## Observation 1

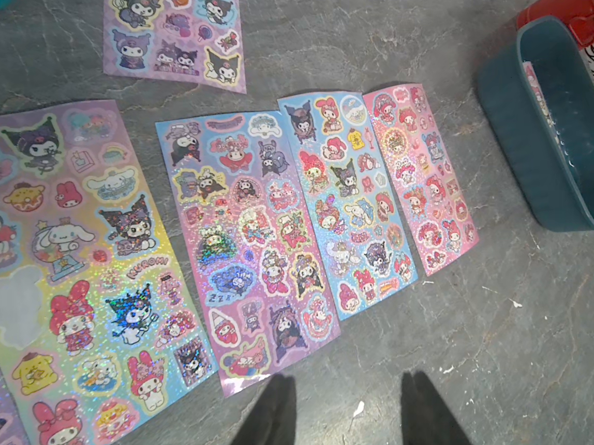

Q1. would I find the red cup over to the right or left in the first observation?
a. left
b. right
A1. b

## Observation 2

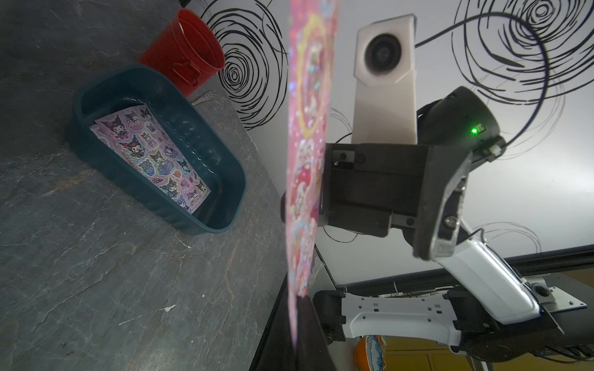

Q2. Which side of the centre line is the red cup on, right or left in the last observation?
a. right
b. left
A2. b

